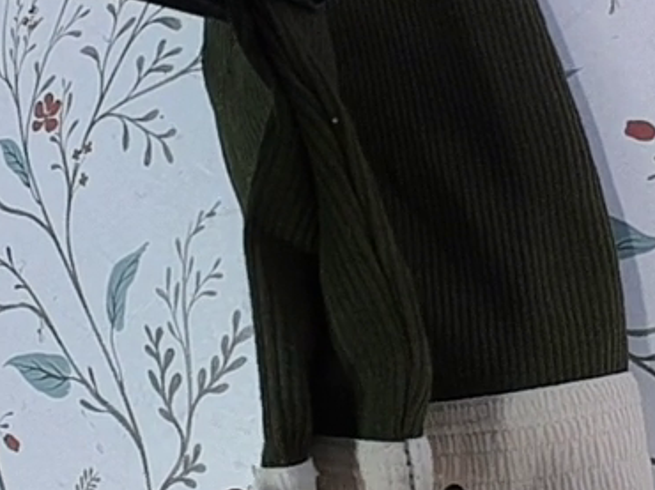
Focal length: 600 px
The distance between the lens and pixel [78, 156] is 19.5cm.
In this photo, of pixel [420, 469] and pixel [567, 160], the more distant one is pixel [567, 160].
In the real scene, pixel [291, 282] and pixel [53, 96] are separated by 15.1cm, point to point.
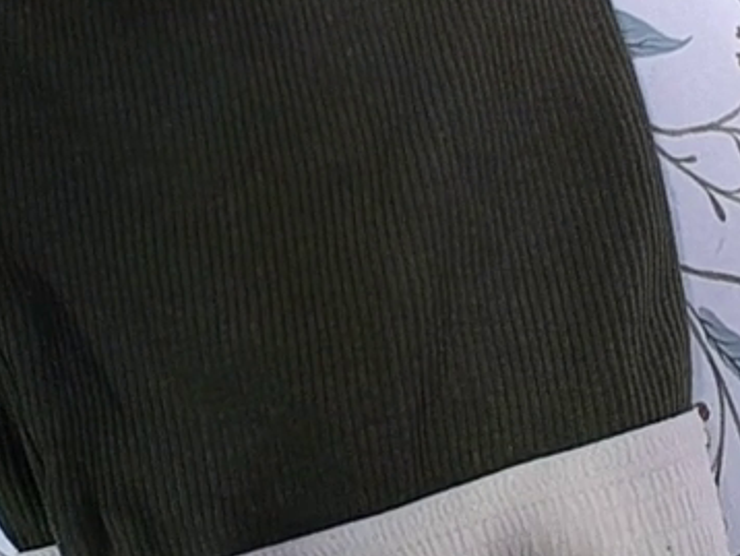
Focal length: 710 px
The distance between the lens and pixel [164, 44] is 13.4cm.
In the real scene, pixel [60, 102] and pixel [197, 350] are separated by 5.7cm, point to point.
